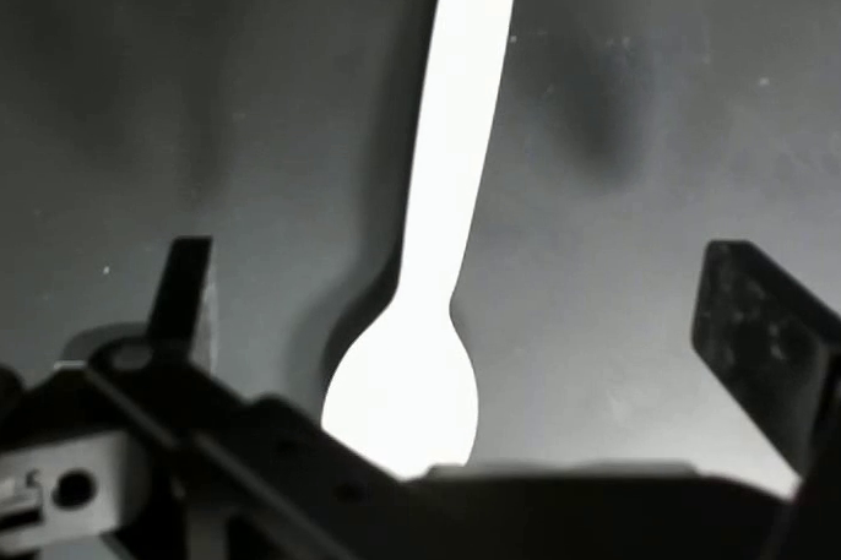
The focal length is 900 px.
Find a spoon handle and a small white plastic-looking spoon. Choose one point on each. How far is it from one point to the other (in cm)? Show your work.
Spoon handle: pixel (471, 23), depth: about 16.0 cm
Small white plastic-looking spoon: pixel (401, 409), depth: about 18.8 cm
Offset across the image: about 7.7 cm
Depth offset = 18.8 - 16.0 = 2.8 cm
Total distance = sqrt(offset across the image^2 + depth offset^2) = sqrt(7.7^2 + 2.8^2) = 8.2 cm
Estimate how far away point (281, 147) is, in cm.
17.1
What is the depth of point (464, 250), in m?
0.179
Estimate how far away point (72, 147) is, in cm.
17.1
